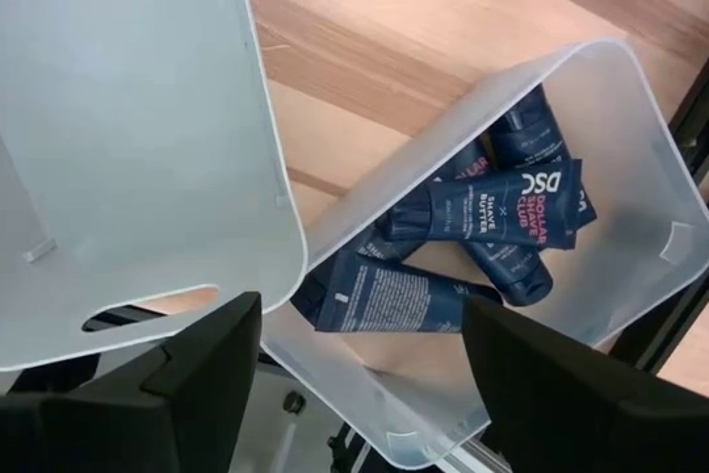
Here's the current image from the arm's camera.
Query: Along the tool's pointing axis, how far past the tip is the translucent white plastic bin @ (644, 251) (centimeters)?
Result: 10.9 cm
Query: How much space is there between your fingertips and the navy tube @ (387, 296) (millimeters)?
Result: 111 mm
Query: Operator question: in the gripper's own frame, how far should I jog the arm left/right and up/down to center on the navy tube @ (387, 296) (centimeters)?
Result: Right: 2.2 cm, down: 4.8 cm
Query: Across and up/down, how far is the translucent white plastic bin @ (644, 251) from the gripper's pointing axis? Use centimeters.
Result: Right: 15.7 cm, down: 2.8 cm
